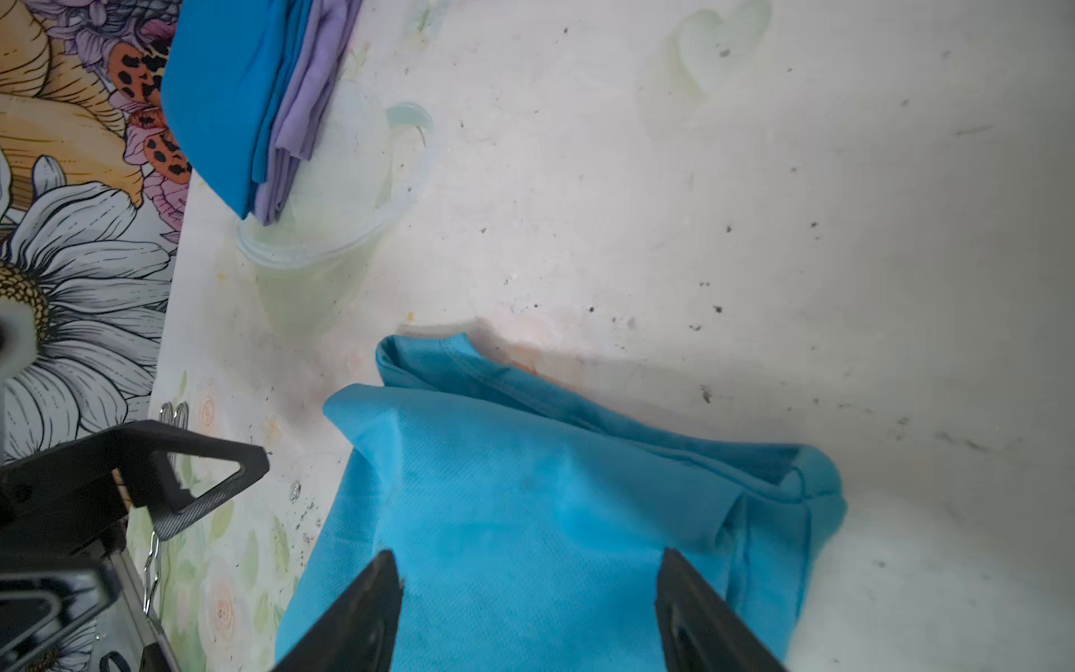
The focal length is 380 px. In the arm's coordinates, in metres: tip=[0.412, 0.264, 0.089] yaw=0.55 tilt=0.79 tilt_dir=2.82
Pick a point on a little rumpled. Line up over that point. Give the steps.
Little rumpled: pixel (552, 523)
Spot straight below the gripper: (588, 523)
Offset right in the picture ≈ -0.017 m
Offset up in the picture ≈ -0.004 m
Picture right, in the arm's axes = (cos(yaw), sin(yaw)) = (cos(0.55), sin(0.55)) = (0.853, 0.523)
Picture up, in the arm's axes = (-sin(yaw), cos(yaw)) = (-0.523, 0.853)
Move = offset right × picture right + offset up × picture up = -0.017 × (0.853, 0.523) + (-0.004) × (-0.523, 0.853) = (-0.012, -0.012) m
Target = tip + move = (0.412, 0.264) + (-0.012, -0.012) = (0.400, 0.252) m
Distance to move = √((-0.012)² + (-0.012)²) = 0.017 m
Lined up before the move (within 0.02 m)? 0.017 < 0.02, so yes
